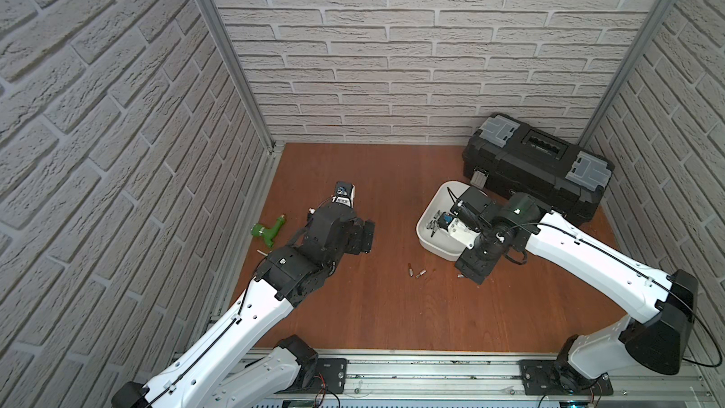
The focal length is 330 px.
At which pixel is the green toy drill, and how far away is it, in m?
(268, 233), 0.971 m
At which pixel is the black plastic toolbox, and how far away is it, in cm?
(576, 180), 90.1 cm
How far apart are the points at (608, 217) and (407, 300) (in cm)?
73.5
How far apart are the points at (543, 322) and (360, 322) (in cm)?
46.9
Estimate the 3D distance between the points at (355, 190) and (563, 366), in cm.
55.3
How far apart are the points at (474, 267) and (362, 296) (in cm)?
36.3
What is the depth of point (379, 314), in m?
0.847
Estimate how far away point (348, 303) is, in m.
0.864
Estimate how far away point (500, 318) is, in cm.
84.0
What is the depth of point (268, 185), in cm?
112.3
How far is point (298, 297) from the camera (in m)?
0.493
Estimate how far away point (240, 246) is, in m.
0.985
